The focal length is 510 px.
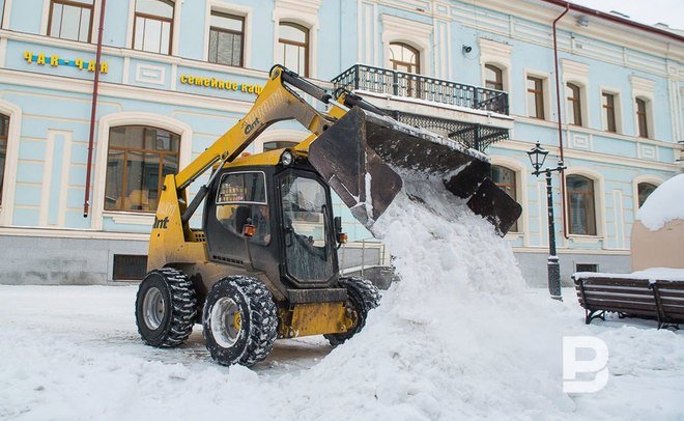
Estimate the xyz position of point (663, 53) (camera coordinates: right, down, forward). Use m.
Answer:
(13.30, -6.49, 21.02)

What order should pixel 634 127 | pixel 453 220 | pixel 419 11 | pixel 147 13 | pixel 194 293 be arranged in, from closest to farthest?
pixel 453 220 < pixel 194 293 < pixel 147 13 < pixel 419 11 < pixel 634 127

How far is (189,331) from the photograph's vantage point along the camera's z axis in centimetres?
550

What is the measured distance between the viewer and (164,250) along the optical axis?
6211 mm

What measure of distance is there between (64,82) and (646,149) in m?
20.3

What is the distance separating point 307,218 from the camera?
5.43 m

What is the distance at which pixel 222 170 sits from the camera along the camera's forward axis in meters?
5.81

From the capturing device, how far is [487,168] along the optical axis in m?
5.09

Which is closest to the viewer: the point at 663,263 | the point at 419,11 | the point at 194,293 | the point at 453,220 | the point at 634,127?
the point at 453,220

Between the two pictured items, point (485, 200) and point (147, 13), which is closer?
point (485, 200)

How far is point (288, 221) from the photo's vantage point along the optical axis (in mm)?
5180

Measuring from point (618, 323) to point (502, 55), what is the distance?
12.1 m

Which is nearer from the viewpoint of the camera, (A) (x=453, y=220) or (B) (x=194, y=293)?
(A) (x=453, y=220)

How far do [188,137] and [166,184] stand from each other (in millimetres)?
7069

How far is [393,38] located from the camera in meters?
16.1

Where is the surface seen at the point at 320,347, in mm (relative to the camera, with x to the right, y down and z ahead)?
(-254, 1643, 6082)

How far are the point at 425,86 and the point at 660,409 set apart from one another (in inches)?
518

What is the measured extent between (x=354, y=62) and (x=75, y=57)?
7.56 m

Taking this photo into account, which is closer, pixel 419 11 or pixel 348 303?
pixel 348 303

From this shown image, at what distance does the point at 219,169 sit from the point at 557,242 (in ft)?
49.0

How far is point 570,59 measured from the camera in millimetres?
19031

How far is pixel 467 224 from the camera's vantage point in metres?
4.71

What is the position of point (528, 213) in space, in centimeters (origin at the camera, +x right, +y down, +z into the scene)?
(635, 9, 1734)
